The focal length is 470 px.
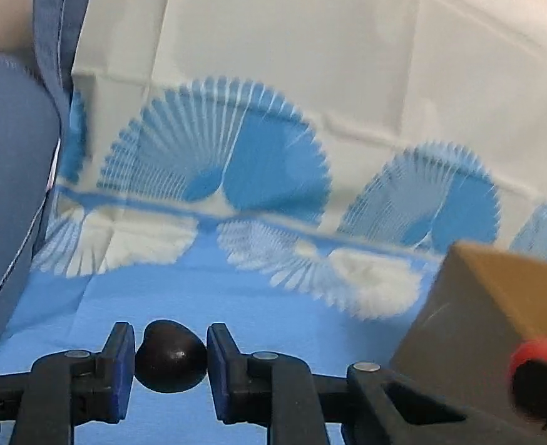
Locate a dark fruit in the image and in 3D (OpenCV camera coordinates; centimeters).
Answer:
(171, 364), at (-2.9, 4.2, 13.0)

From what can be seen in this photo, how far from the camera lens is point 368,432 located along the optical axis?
0.08 m

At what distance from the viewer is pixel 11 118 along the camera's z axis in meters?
0.36

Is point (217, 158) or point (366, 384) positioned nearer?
point (366, 384)

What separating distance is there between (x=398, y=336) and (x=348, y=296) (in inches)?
2.80

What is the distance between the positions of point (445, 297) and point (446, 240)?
0.29 meters

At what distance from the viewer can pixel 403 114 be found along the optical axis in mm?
583

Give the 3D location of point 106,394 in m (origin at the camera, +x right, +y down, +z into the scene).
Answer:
(-0.036, 0.039, 0.094)

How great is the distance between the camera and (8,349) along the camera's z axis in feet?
1.00

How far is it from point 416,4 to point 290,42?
0.629ft

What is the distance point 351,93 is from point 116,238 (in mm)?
332

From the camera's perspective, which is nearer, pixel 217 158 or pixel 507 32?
pixel 217 158

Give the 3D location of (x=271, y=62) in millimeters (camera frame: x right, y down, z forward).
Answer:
(3, -187, 530)

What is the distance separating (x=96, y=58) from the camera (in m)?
0.48

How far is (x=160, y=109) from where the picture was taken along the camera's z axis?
50.2cm

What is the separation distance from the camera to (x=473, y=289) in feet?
1.14

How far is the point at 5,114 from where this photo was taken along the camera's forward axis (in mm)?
357

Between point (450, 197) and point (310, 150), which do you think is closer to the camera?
point (310, 150)
